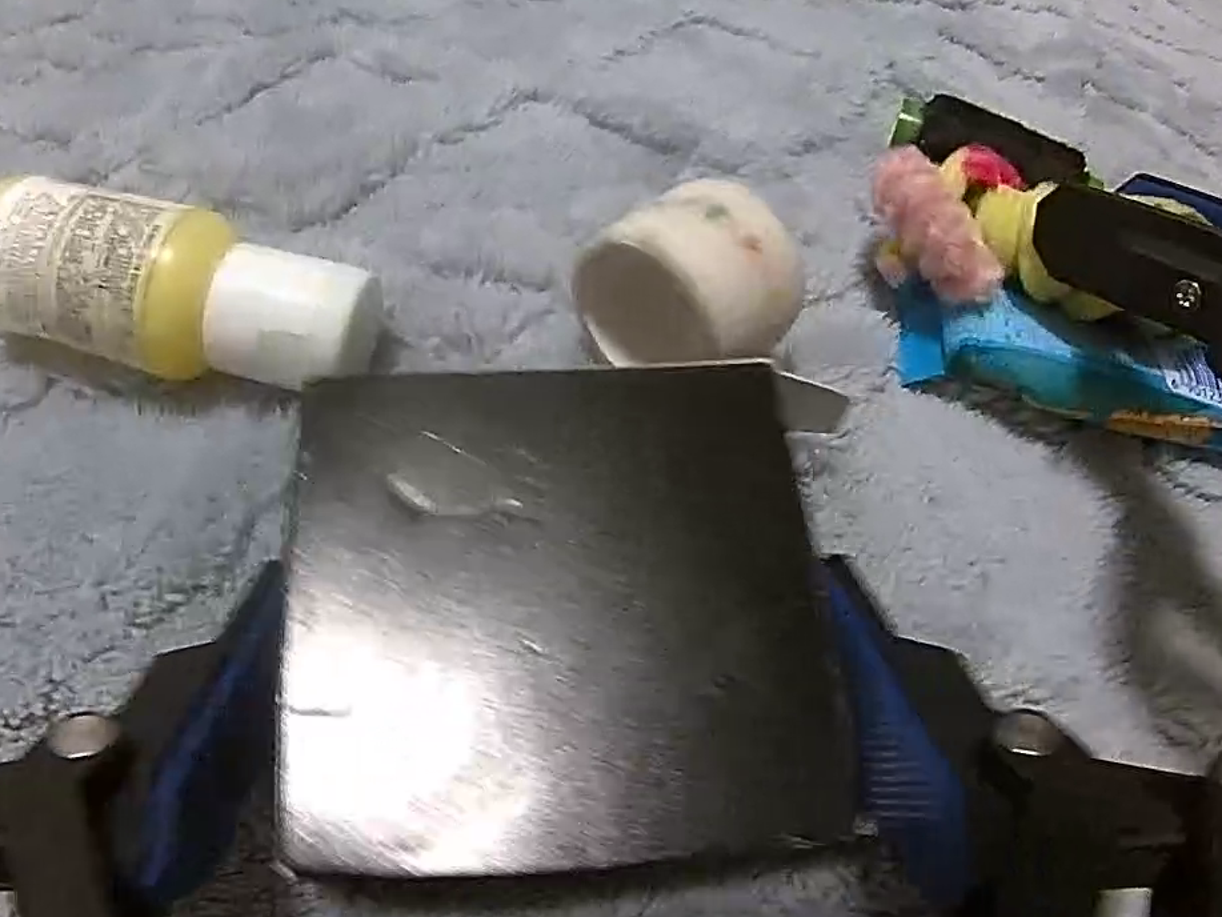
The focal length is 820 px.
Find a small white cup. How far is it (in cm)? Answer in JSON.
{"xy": [689, 288], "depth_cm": 12.4}
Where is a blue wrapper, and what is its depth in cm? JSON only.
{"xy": [1062, 381], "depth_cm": 13.4}
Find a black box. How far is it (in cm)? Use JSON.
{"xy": [559, 621], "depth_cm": 9.7}
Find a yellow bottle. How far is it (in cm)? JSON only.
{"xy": [159, 281], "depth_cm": 12.6}
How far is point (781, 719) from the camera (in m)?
0.09
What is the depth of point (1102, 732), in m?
0.10
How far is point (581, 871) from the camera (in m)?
0.08
